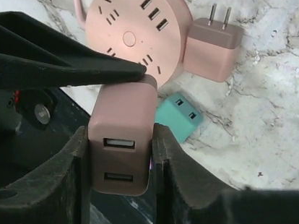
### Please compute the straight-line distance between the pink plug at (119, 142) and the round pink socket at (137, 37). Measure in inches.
7.2

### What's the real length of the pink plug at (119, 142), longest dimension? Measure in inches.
1.9

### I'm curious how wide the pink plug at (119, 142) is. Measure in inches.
1.0

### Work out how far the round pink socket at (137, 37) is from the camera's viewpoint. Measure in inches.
11.5

